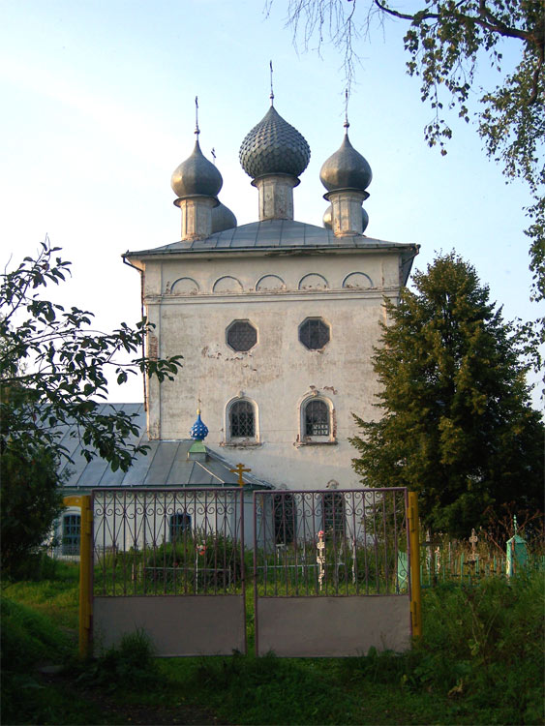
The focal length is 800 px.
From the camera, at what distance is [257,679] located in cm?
595

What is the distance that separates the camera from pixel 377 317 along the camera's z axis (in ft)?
61.4

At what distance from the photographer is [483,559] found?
932 centimetres

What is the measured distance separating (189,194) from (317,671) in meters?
16.2

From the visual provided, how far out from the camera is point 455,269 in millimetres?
15477

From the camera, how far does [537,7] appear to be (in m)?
7.03

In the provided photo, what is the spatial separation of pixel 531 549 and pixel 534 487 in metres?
4.63

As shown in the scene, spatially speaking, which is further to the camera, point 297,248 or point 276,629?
point 297,248

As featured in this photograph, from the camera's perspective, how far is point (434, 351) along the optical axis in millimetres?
14789

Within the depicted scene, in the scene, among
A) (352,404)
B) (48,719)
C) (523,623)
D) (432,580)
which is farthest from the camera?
(352,404)

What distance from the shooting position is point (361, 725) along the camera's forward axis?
5.32m

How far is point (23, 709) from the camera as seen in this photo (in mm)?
5082

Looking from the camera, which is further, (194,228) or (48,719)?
(194,228)

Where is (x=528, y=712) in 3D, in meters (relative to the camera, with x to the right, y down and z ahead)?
(1.69, 2.32, 5.29)

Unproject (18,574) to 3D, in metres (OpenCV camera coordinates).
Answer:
(-3.41, 2.84, 10.73)

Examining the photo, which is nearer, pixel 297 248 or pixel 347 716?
pixel 347 716

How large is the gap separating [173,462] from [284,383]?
323 cm

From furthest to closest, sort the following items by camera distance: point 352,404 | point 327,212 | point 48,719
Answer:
point 327,212, point 352,404, point 48,719

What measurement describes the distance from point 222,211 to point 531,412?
1343 cm

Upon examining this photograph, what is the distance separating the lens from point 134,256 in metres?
19.2

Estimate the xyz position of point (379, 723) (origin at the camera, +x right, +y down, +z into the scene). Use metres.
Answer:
(0.72, 2.43, 5.38)

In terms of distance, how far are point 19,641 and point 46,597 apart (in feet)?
10.9

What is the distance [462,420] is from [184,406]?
673 centimetres
